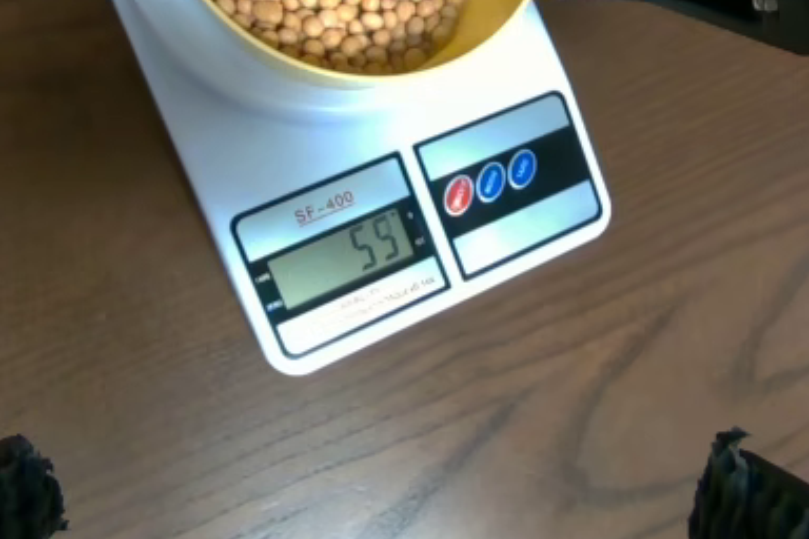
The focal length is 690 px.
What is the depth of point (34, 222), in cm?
24.3
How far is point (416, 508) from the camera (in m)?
0.264
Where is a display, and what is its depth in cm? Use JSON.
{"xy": [359, 249], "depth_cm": 25.0}
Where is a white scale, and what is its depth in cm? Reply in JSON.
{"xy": [390, 194], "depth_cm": 25.3}
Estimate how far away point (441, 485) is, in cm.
26.7
